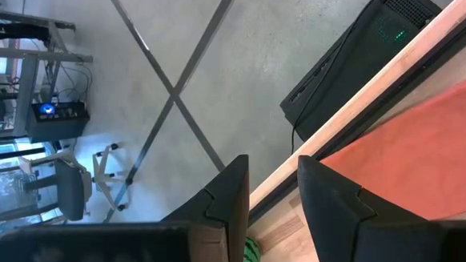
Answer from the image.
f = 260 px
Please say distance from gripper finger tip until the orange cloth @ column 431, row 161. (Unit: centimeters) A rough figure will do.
Approximately 27 centimeters.
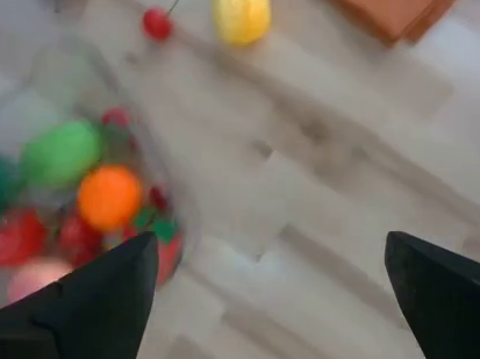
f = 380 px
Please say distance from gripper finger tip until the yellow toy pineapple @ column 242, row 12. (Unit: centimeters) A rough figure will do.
Approximately 24 centimeters.
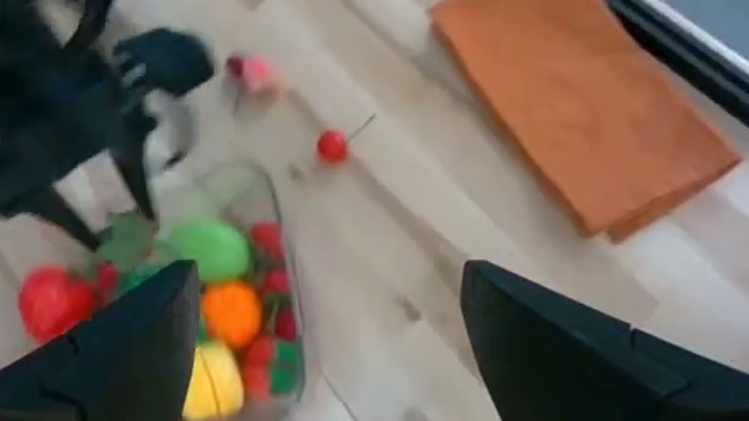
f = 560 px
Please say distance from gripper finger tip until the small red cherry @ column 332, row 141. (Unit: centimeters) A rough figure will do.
Approximately 35 centimeters.
